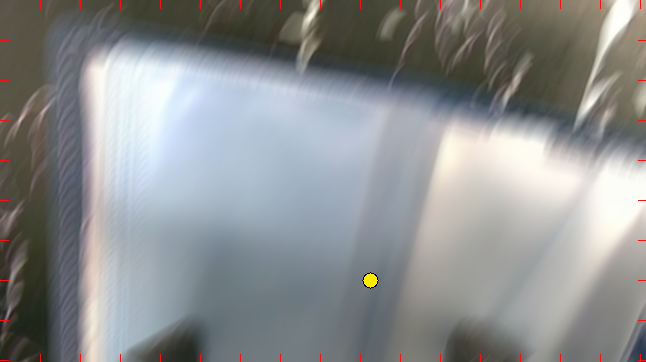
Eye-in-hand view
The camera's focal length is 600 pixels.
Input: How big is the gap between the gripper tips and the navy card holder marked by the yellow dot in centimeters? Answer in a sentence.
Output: The separation between the fingertips and the navy card holder marked by the yellow dot measures 1.9 cm.
